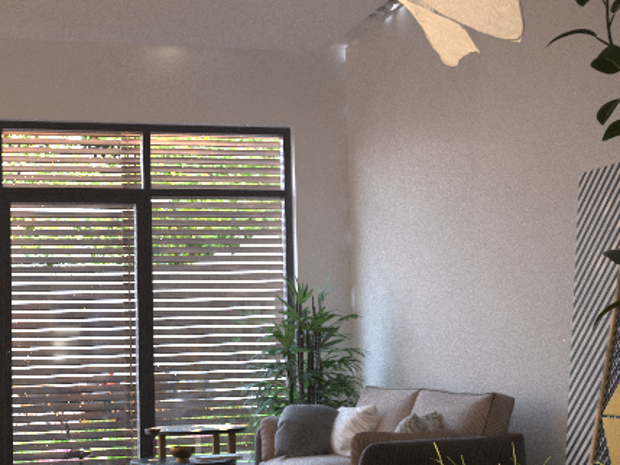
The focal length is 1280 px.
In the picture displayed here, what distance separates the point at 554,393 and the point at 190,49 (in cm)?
439

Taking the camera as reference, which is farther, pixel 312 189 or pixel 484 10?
pixel 312 189

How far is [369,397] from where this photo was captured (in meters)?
8.36

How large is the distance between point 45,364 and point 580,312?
4.58 metres

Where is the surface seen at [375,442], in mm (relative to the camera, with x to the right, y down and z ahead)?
(335, 1083, 6567)

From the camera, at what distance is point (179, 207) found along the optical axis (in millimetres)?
9845

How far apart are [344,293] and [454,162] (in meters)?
2.23

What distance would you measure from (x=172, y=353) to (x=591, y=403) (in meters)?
4.33

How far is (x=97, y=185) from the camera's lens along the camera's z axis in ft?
31.8

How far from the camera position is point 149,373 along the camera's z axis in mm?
9586

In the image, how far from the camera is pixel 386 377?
9229 mm

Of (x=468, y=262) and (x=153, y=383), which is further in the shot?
(x=153, y=383)

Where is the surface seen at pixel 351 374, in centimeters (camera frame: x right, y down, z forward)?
(33, 111, 993)

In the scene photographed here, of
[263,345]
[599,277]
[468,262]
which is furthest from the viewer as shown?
[263,345]

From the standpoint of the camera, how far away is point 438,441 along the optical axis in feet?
21.4

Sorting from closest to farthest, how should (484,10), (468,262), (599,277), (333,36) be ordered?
(484,10), (599,277), (468,262), (333,36)

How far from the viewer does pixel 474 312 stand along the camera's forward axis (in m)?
7.74

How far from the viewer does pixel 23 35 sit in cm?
901

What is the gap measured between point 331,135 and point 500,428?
3894 mm

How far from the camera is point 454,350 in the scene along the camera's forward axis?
803 cm

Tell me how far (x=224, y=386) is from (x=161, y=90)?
231cm

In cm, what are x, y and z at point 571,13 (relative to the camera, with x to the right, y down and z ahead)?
(134, -112, 659)

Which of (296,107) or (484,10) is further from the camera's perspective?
(296,107)
